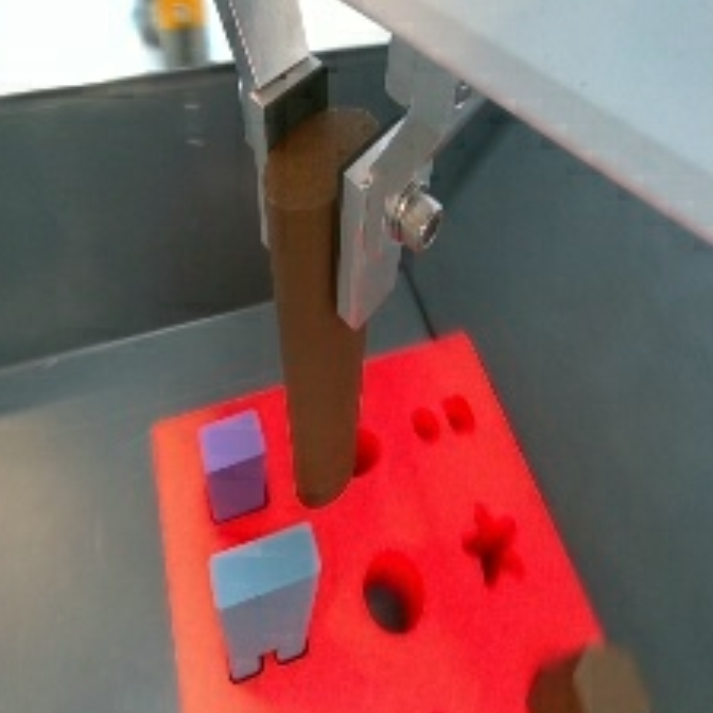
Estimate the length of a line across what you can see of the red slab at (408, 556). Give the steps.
Real size: about 23.2 cm
Edges: (170, 583), (560, 540)
Size in pixels = sqrt((560 - 170)^2 + (583 - 540)^2) = 392 px
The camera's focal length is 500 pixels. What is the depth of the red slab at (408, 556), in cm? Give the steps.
Depth = focal length * real size / size in pixels = 500 * 23.2 / 392 = 29.6 cm
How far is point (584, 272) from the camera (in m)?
0.347
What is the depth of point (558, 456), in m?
0.339
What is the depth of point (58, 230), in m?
0.351
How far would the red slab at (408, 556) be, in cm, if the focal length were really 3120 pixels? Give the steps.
Depth = focal length * real size / size in pixels = 3120 * 23.2 / 392 = 184.7 cm
